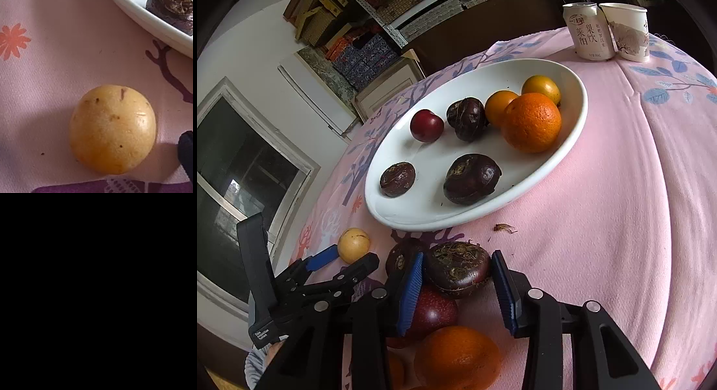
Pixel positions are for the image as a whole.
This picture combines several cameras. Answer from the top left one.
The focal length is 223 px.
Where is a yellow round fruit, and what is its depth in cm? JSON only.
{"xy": [113, 129], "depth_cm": 9.0}
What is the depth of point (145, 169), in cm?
10.5
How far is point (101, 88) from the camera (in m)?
0.102
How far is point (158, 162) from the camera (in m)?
0.107
